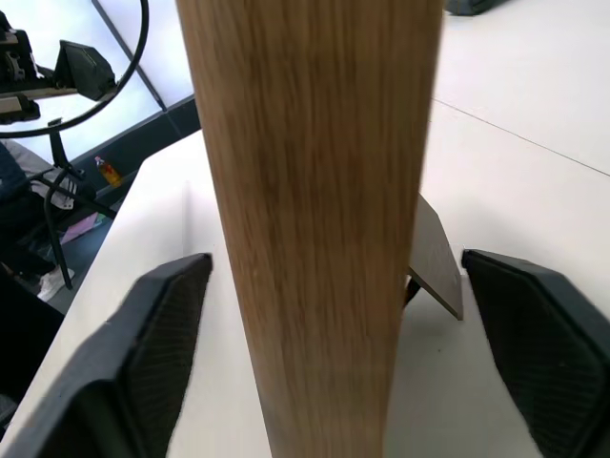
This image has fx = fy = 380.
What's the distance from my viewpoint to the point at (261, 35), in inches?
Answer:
I'd estimate 2.2 in.
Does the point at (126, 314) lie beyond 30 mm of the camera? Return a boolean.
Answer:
True
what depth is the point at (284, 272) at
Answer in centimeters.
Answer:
It's 6.9 cm away.
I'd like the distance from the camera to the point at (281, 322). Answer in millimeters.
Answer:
74 mm.
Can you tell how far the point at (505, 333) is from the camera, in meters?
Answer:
Somewhere near 0.080 m.
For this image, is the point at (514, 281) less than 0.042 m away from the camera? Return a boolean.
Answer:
False
